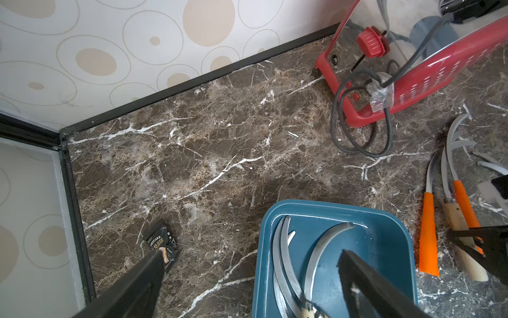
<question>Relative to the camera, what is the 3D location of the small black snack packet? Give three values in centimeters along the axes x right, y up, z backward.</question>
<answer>[-17.3, -14.1, -33.3]</answer>
